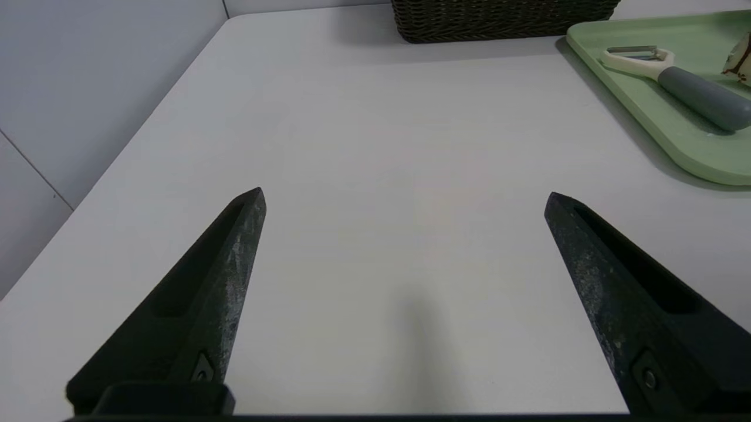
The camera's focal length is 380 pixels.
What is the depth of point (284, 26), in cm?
50.8
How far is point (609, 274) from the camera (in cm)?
8.8
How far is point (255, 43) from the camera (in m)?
0.474
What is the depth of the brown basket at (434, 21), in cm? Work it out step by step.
Actual size ≈ 20.8 cm
Edge pixels: (396, 21), (584, 21)
Size in the image = 584 − 396 = 188 px
Depth = focal length × actual size / size in the image = 380 × 20.8 / 188 = 42.0 cm
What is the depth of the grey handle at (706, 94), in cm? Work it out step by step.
Actual size ≈ 2.6 cm
Edge pixels: (698, 112), (713, 82)
Size in the image = √((713 − 698)² + (112 − 82)²) = 34 px
Depth = focal length × actual size / size in the image = 380 × 2.6 / 34 = 29.1 cm
